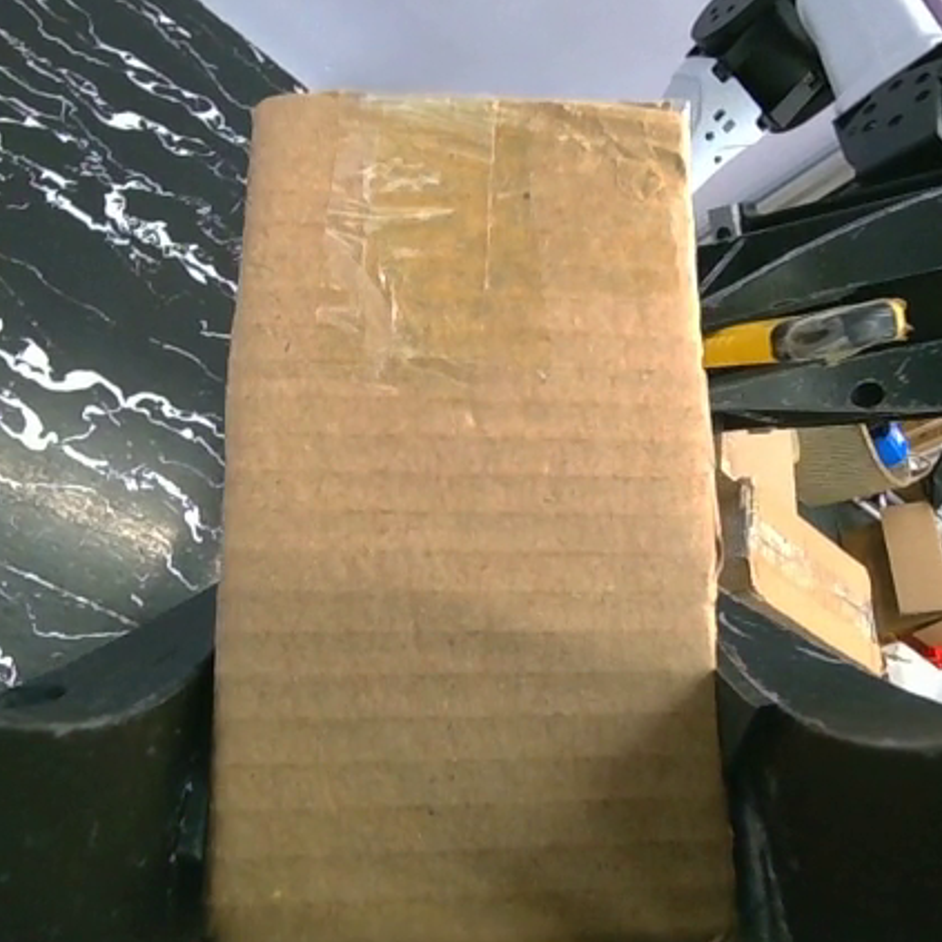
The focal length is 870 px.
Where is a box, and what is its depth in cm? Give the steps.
Position in the image: (471, 756)
Opposite edges: (226, 524), (713, 524)
Size in pixels = 713 - 226 = 487 px
Actual size ≈ 4.9 cm
Depth = focal length · actual size / size in pixels = 870 · 4.9 / 487 = 8.8 cm
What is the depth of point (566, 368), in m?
0.092
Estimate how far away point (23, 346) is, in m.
0.499
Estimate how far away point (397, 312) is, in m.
0.091
